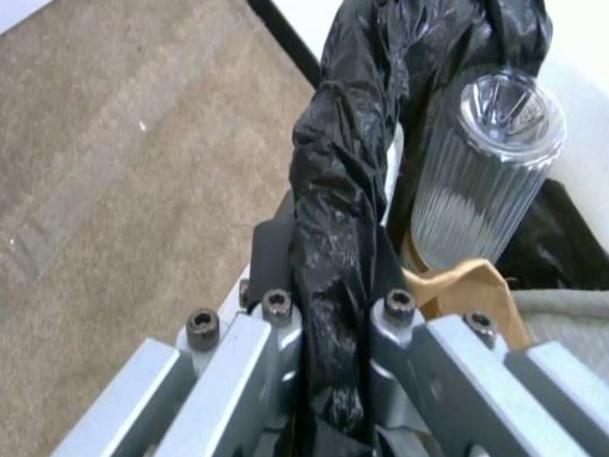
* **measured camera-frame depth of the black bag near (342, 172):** 11.2 cm
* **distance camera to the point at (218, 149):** 70.7 cm
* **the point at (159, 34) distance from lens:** 69.5 cm
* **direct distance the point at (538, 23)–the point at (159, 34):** 69.3 cm
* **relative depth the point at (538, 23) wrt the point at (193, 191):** -48.1 cm
